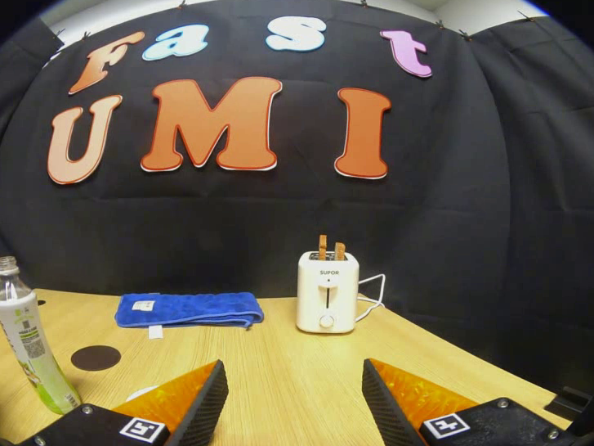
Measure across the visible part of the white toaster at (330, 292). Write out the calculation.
Actual size ≈ 12.6 cm
Edge pixels: (298, 291), (357, 293)
Size in pixels = √((357 − 298)² + (293 − 291)²) = 59 px
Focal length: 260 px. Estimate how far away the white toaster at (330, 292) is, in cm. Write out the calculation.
Depth = focal length × actual size / size in pixels = 260 × 12.6 / 59 = 55.5 cm
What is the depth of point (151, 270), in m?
0.697
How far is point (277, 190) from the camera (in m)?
0.713
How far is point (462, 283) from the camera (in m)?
0.754
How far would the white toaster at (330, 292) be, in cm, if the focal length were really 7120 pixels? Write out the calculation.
Depth = focal length × actual size / size in pixels = 7120 × 12.6 / 59 = 1520.5 cm
